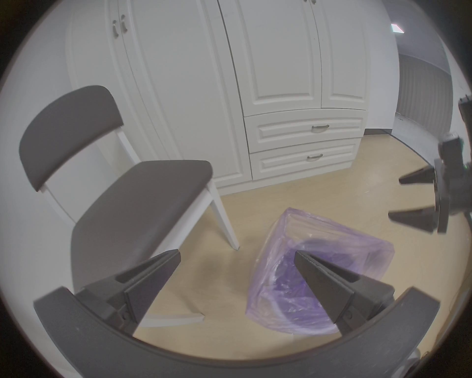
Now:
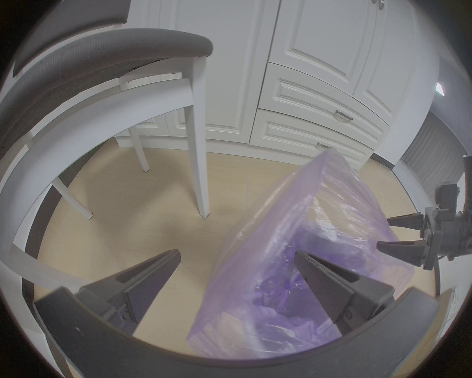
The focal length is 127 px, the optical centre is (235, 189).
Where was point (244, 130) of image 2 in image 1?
[245, 171]
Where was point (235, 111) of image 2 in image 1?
[233, 161]
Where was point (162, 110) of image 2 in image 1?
[200, 212]
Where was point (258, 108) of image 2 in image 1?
[250, 153]
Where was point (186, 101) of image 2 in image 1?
[209, 200]
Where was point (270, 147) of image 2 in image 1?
[270, 175]
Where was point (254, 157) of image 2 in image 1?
[260, 187]
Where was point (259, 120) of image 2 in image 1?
[254, 161]
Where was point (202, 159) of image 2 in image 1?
[225, 219]
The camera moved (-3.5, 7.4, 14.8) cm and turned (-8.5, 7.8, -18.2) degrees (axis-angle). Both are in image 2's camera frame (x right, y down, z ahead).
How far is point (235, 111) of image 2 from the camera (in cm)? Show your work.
In image 1: (233, 161)
Lens distortion: too large to triangulate
Estimated depth ≈ 47.7 cm
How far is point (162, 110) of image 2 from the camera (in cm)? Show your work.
In image 1: (200, 212)
Lens distortion: too large to triangulate
Estimated depth ≈ 12.5 cm
